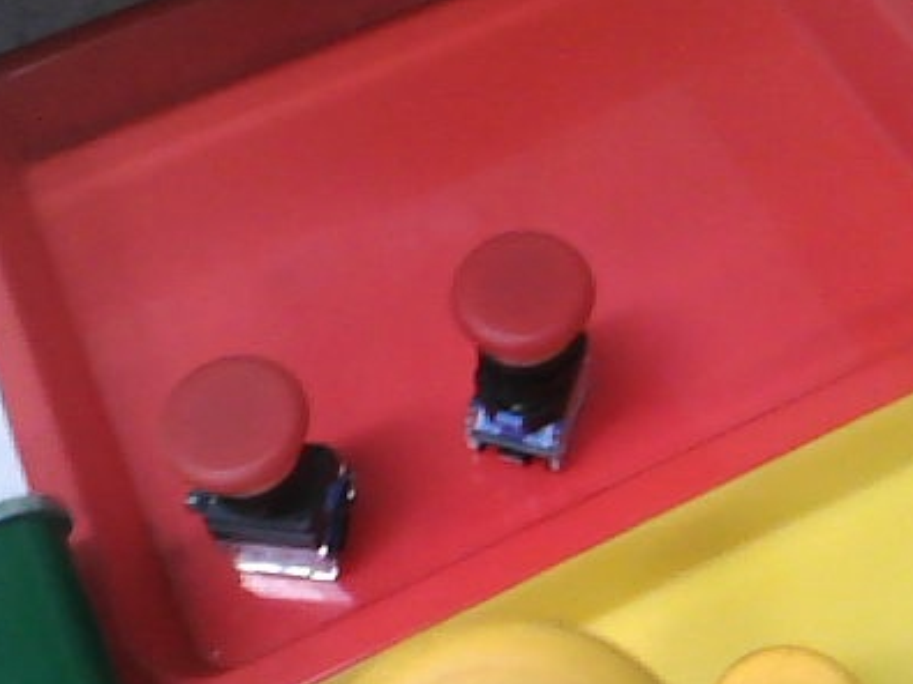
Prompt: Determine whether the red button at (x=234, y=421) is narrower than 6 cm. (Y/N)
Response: Y

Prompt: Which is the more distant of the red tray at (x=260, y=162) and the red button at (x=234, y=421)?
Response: The red tray

